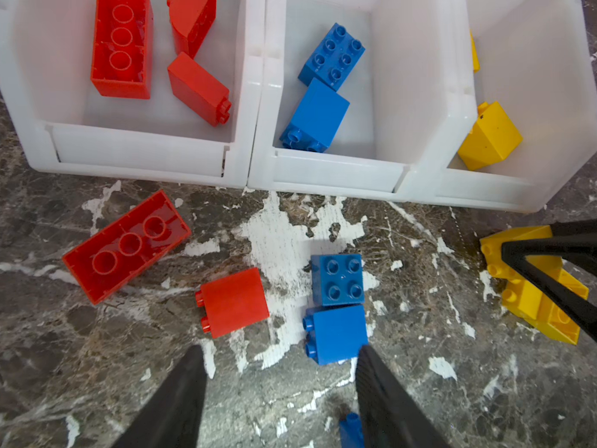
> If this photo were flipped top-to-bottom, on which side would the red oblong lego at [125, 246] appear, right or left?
Left.
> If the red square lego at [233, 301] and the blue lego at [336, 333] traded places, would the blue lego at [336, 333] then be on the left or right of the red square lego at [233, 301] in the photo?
Left.
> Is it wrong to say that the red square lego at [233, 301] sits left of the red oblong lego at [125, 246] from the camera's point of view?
Yes.
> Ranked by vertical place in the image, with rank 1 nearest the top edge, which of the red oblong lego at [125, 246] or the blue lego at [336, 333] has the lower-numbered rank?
The red oblong lego.
